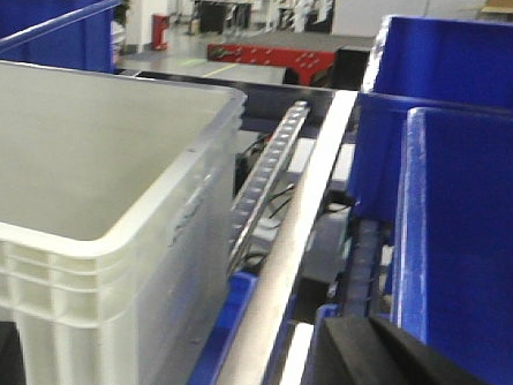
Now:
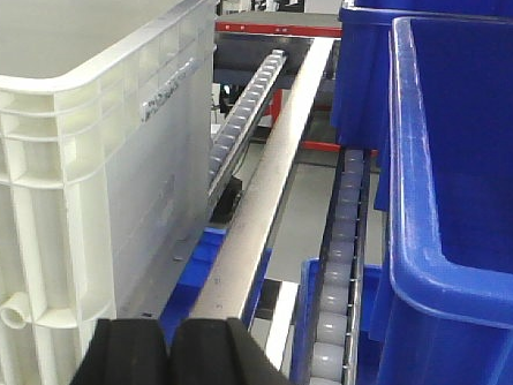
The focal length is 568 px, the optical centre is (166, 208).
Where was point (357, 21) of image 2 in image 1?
[375, 106]
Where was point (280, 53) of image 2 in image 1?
[303, 105]
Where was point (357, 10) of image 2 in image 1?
[375, 96]
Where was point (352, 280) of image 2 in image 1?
hidden
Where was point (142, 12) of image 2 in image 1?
[172, 111]
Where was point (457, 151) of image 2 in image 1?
[467, 233]
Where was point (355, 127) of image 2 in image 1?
[370, 200]
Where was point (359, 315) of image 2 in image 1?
out of view
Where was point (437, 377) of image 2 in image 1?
out of view
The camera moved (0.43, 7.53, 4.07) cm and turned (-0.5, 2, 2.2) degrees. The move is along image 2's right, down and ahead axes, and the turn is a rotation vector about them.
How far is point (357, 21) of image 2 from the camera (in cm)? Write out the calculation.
Match in image 1: (375, 106)
Lens distortion: small
Corrected for the turn = (375, 106) rotated by (0.5, -2, -2.2) degrees = (349, 95)
Shift in y = 95 - 21 = 74 px
Pixels from centre = 95 - 208 = -113 px
Depth = (focal length * move down - pixels from centre * move ahead) / shift = (568 * 7.53 - (-113) * 4.07) / 74 = (4277.04 - (-459.91)) / 74 = 4736.95 / 74 = 64.0 cm
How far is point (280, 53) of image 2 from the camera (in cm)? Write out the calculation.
Match in image 1: (303, 105)
Lens distortion: small
Corrected for the turn = (303, 105) rotated by (0.5, -2, -2.2) degrees = (278, 96)
Shift in y = 96 - 53 = 43 px
Pixels from centre = 96 - 208 = -112 px
Depth = (focal length * move down - pixels from centre * move ahead) / shift = (568 * 7.53 - (-112) * 4.07) / 43 = (4277.04 - (-455.84)) / 43 = 4732.88 / 43 = 110.1 cm
